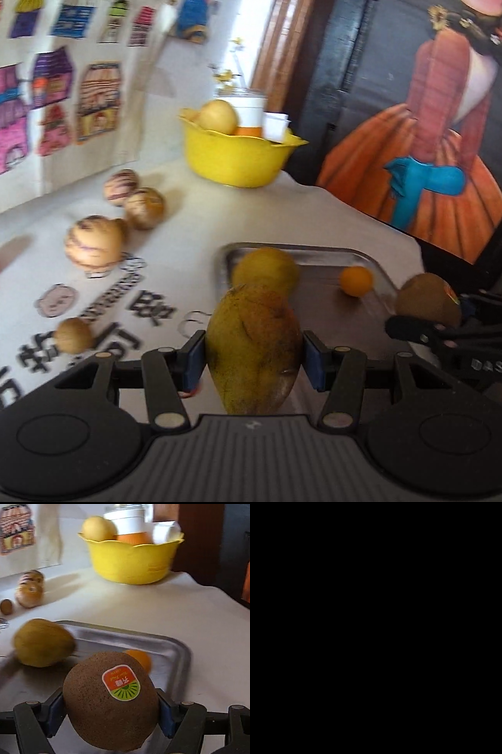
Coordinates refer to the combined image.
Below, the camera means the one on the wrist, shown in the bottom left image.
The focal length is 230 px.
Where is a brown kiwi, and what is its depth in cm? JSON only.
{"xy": [110, 701], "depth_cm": 10.4}
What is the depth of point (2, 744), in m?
0.170
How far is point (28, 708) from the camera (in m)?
0.090
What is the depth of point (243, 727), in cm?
7.6
